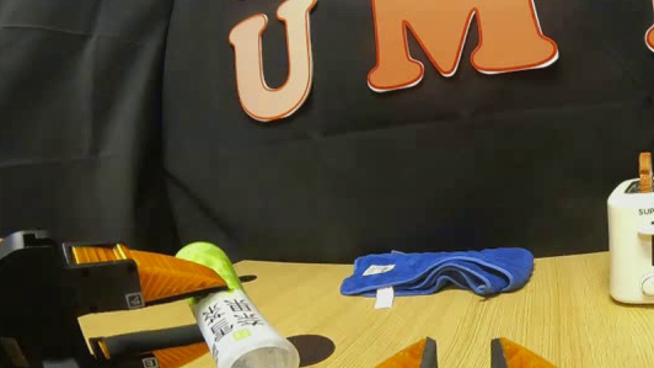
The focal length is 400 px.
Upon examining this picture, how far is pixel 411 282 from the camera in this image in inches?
25.77

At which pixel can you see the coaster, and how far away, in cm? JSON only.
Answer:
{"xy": [309, 351], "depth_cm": 50.6}

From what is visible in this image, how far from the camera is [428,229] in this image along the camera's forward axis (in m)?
0.764

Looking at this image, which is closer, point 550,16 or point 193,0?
point 550,16

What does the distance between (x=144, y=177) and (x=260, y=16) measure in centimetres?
66.1

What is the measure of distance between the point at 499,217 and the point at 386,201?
0.774 ft

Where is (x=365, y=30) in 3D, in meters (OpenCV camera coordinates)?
(0.065, -0.368, 0.783)

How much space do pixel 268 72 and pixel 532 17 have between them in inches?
25.76

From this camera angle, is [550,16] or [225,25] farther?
[225,25]

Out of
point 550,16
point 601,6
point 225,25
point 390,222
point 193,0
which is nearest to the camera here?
point 601,6

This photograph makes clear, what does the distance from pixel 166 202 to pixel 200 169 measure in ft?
0.706

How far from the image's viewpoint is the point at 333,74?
84.6 centimetres

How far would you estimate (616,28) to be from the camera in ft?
1.535

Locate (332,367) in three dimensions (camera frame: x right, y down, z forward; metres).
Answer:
(-0.010, 0.256, 0.447)

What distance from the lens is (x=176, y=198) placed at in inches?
51.00

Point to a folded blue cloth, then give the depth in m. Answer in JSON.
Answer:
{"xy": [437, 271], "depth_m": 0.632}

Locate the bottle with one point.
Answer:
(242, 336)

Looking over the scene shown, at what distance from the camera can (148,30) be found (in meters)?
1.262

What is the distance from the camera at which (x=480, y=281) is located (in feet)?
1.894

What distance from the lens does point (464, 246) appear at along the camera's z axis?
0.730m
